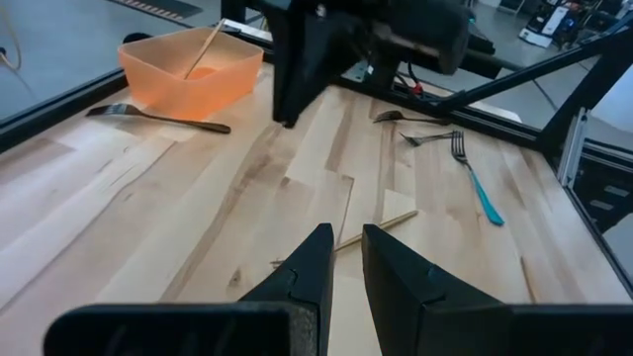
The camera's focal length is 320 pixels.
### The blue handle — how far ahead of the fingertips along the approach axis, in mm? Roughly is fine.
303 mm

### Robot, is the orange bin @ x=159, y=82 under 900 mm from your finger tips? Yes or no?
Yes

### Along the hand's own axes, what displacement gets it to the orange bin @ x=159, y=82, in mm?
Left by 219 mm; up by 34 mm; forward by 334 mm

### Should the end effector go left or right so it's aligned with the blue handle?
Right

